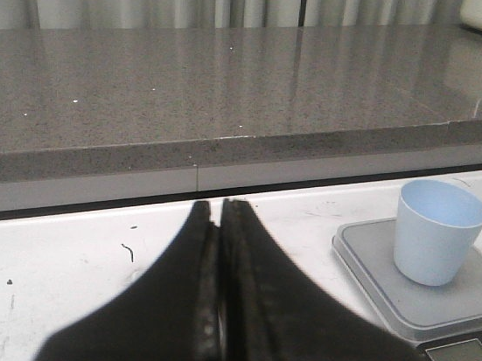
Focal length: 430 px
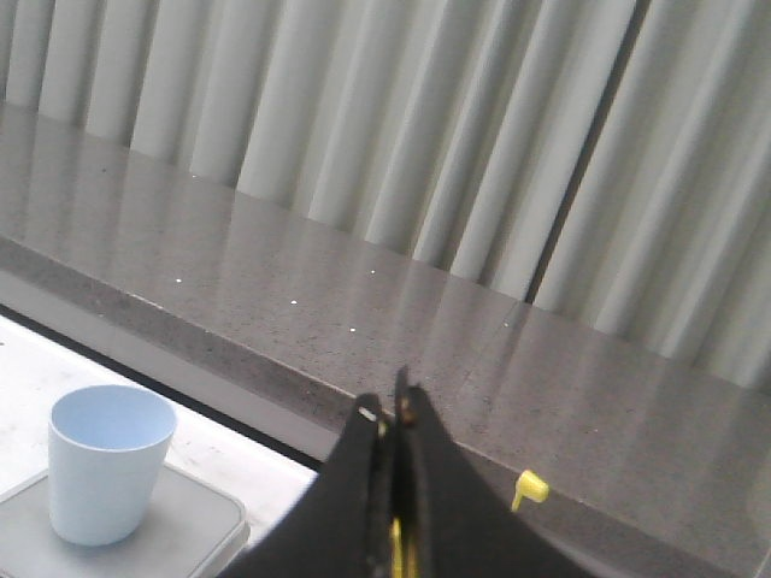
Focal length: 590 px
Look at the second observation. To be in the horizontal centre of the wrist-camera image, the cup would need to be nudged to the right.
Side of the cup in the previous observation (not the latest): right.
